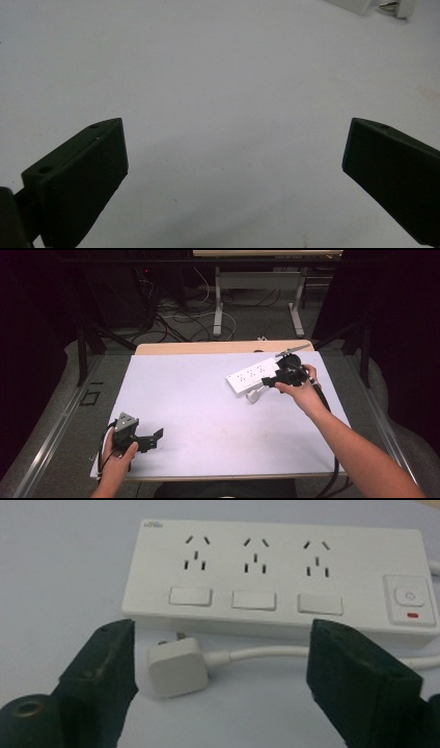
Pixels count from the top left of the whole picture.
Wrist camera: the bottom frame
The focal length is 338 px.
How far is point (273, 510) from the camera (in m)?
0.297
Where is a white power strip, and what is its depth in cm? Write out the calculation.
Location: (279, 581)
Edges: (129, 572), (432, 589)
Size in the image = √((432 - 129)² + (589 - 572)²) = 303 px
Actual size ≈ 21.0 cm
Distance = focal length × actual size / size in the image = 338 × 21.0 / 303 = 23.4 cm
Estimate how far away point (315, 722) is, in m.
0.218
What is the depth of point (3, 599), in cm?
27.8
